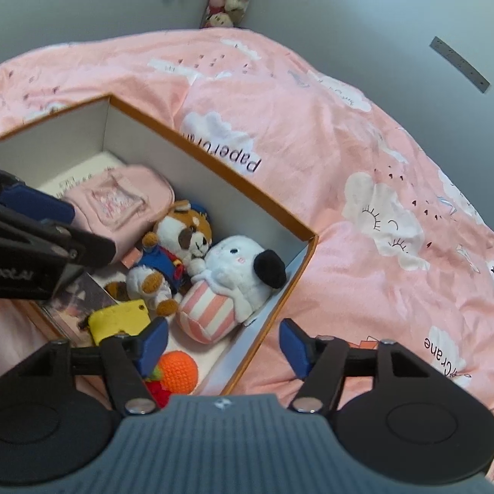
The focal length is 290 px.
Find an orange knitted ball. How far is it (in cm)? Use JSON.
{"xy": [179, 369], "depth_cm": 21.7}
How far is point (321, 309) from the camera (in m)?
0.28
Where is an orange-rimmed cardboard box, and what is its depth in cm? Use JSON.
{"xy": [55, 151], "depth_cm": 27.6}
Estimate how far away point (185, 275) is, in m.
0.28
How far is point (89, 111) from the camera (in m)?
0.28
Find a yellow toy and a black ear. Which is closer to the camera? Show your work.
Yellow toy: pixel (129, 318), depth ≈ 22.5 cm
Black ear: pixel (268, 266), depth ≈ 25.5 cm
Compare the depths: 22.5 < 25.5
Closer to the camera: yellow toy
